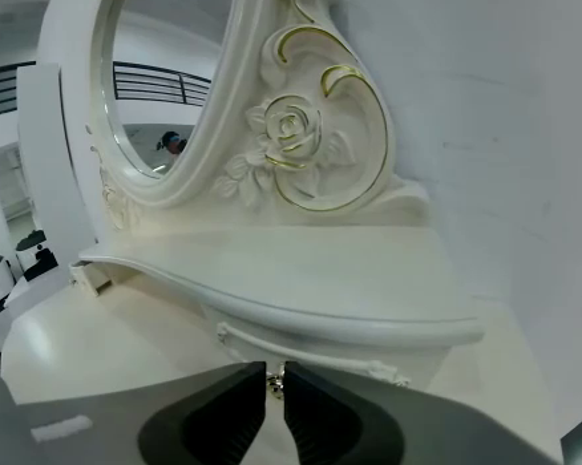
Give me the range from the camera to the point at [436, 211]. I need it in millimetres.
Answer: 172
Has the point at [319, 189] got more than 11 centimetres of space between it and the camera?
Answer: yes
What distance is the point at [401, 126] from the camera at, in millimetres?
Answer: 163
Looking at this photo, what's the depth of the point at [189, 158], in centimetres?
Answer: 24.4
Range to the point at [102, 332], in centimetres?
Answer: 20.1
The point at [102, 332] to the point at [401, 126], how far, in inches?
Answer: 17.7
